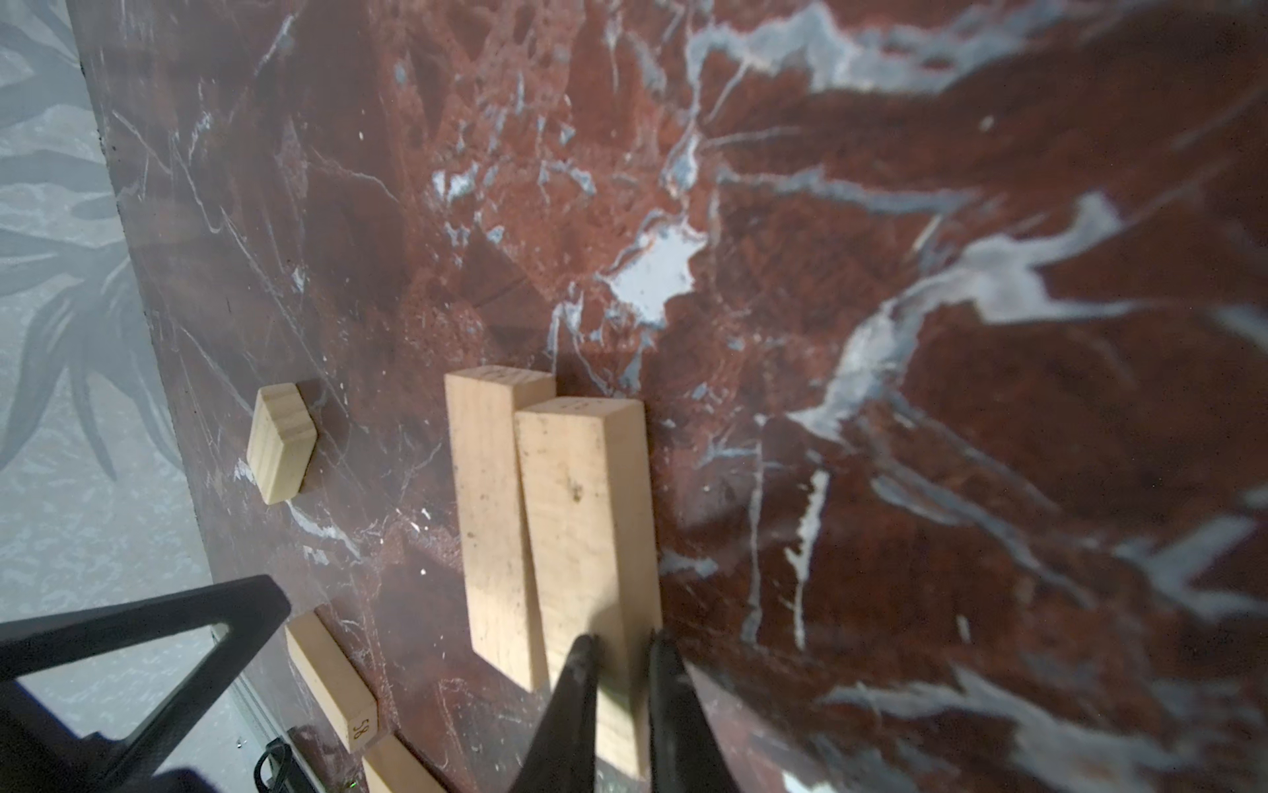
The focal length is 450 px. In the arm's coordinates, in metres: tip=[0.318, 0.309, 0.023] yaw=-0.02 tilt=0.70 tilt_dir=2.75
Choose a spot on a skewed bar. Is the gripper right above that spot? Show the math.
Skewed bar: pixel (584, 522)
Where the gripper would land: (613, 654)
Gap right in the picture ~ -0.007 m
Gap up in the picture ~ 0.028 m
Picture right, in the arm's axes = (cos(yaw), sin(yaw)) = (cos(-0.02), sin(-0.02)) = (1.000, -0.020)
Picture up, in the arm's axes = (-sin(yaw), cos(yaw)) = (0.020, 1.000)
Move = gap right * picture right + gap up * picture up = -0.007 * (1.000, -0.020) + 0.028 * (0.020, 1.000) = (-0.006, 0.028) m
Target = tip + move = (0.318, 0.309) + (-0.006, 0.028) = (0.312, 0.337) m
Distance to move = sqrt((-0.006)**2 + 0.028**2) = 0.029 m
Lined up (within 0.02 m)? 0.029 >= 0.02, so no
